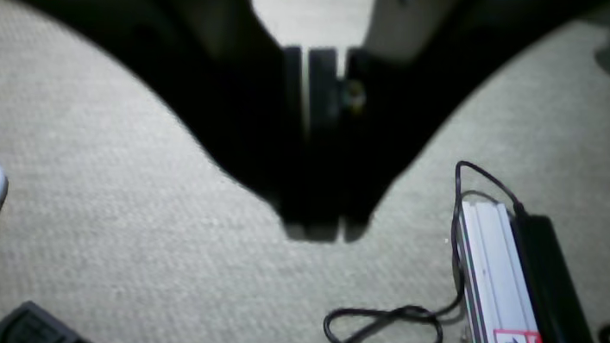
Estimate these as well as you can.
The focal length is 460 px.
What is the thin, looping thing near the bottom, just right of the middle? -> A black cable
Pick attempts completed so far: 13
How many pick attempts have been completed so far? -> 13 pick attempts have been completed so far.
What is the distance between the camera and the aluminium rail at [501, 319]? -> Maybe 54.0 centimeters.
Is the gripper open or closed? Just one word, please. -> Closed
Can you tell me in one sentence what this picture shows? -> A dark, blurry gripper hangs over a pale textured surface, with a ribbed silvery bar, a black bar and a looping black cable at the lower right.
